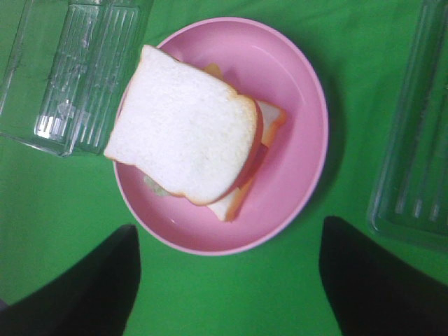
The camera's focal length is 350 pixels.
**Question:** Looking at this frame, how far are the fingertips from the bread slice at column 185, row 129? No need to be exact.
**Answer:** 0.17 m

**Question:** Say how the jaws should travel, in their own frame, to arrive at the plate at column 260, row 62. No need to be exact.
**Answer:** 0.04 m to the right, 0.04 m up and 0.22 m forward

